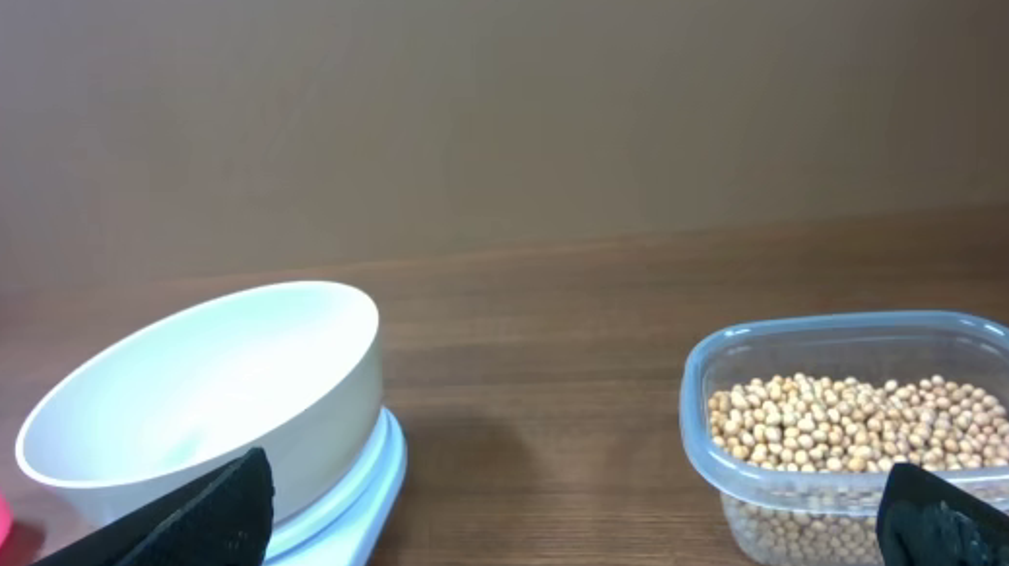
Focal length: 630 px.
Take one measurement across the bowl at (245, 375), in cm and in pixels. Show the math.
True size ≈ 16.5 cm
Edges: (37, 405), (380, 401)
Apparent size = √((380 - 37)² + (405 - 401)²) = 343 px
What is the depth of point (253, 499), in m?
0.09
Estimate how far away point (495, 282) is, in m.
0.59
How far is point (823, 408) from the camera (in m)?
0.30
